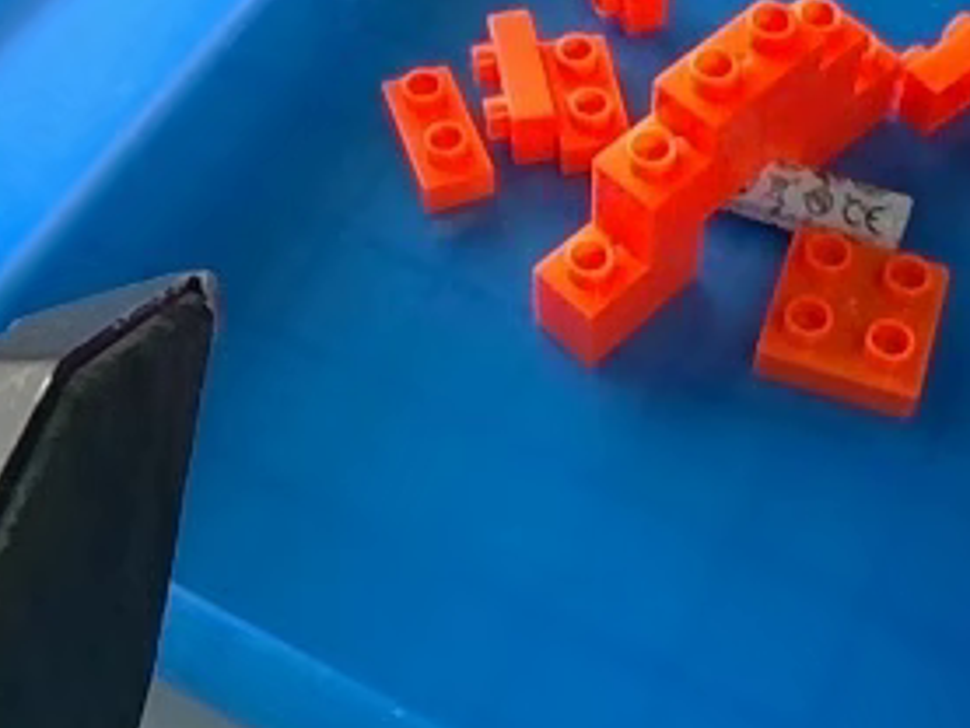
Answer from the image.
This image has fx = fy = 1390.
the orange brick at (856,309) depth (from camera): 26cm
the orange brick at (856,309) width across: 3cm
